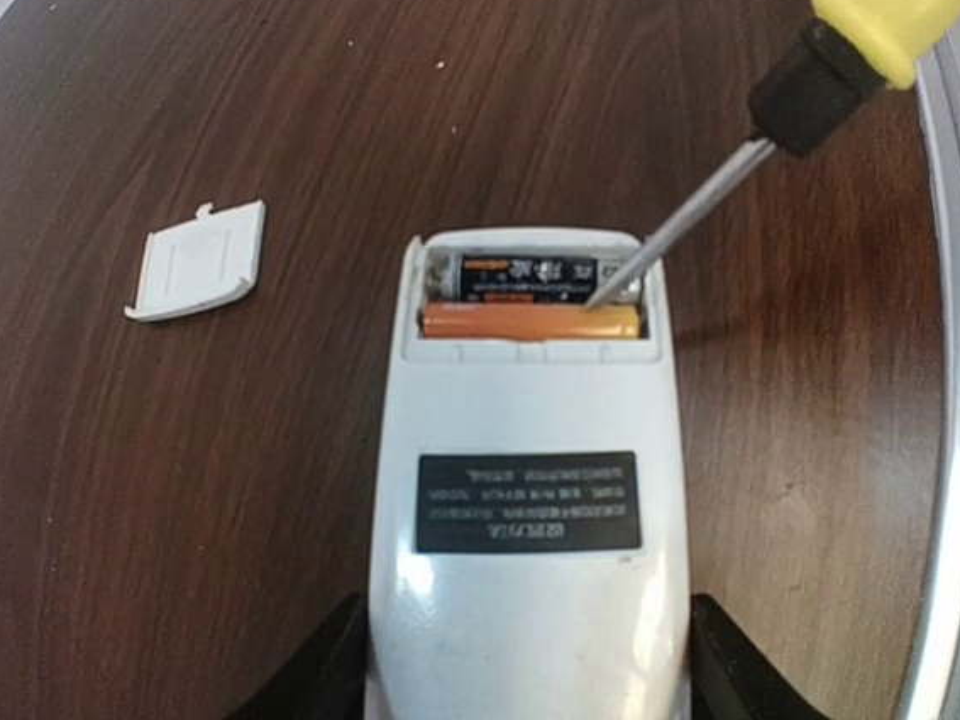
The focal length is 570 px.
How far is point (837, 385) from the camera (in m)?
0.118
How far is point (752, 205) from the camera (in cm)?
13.7
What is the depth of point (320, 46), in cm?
18.8
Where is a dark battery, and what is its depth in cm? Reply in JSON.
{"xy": [459, 278], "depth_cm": 11.7}
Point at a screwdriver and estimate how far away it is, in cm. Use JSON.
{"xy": [876, 21], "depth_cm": 5.6}
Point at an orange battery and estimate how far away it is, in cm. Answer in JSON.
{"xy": [447, 321], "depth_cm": 10.9}
